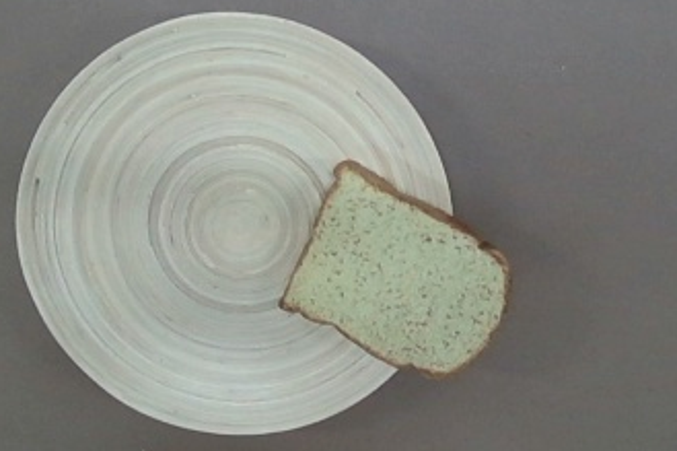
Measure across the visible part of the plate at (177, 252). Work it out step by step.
Physical size ≈ 30.2 cm
Edges: (155, 419), (294, 23)
Apparent size = √((294 − 155)² + (419 − 23)²) = 420 px
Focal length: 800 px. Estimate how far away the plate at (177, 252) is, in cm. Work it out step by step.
Depth = focal length × physical size ÷ apparent size = 800 × 30.2 ÷ 420 = 57.5 cm
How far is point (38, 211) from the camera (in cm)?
54.9
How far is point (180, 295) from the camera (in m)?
0.584
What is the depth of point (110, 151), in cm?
55.0
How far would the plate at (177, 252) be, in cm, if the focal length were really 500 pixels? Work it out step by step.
Depth = focal length × physical size ÷ apparent size = 500 × 30.2 ÷ 420 = 36.0 cm
